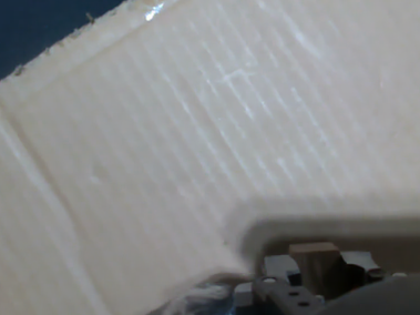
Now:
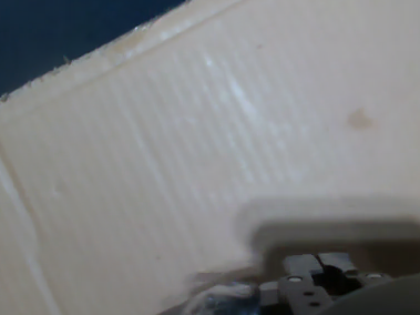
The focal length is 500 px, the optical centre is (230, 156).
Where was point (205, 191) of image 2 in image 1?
[269, 159]
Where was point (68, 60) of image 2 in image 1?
[91, 18]
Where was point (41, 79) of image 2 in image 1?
[61, 44]
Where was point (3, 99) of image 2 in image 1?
[18, 72]
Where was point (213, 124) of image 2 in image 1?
[271, 78]
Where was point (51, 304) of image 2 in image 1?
[97, 312]
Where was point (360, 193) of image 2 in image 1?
out of view
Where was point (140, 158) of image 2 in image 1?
[187, 127]
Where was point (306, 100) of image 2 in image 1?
[381, 38]
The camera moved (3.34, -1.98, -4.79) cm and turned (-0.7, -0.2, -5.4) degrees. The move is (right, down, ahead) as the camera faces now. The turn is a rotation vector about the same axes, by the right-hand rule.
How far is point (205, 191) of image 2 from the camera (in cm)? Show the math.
In image 1: (269, 159)
Lens distortion: small
With the camera's turn undone = (269, 159) rotated by (0.7, 0.2, 5.4) degrees = (271, 157)
Disparity in x = 271 - 205 = 66 px
Pixels from centre = 271 - 230 = 41 px
Depth = (focal length × move right - pixels from centre × move ahead) / disparity = (500 × 3.34 - 41 × (-4.79)) / 66 = (1670 - (-196.39)) / 66 = 1866.39 / 66 = 28.3 cm
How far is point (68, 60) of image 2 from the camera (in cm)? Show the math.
In image 1: (91, 18)
Lens distortion: small
With the camera's turn undone = (91, 18) rotated by (0.7, 0.2, 5.4) degrees = (106, -1)
Disparity in y = -1 - 60 = -61 px
Pixels from centre = -1 - 156 = -157 px
Depth = (focal length × move down - pixels from centre × move ahead) / disparity = (500 × (-1.98) - (-157) × (-4.79)) / (-61) = (-990 - 752.03) / (-61) = -1742.03 / (-61) = 28.6 cm
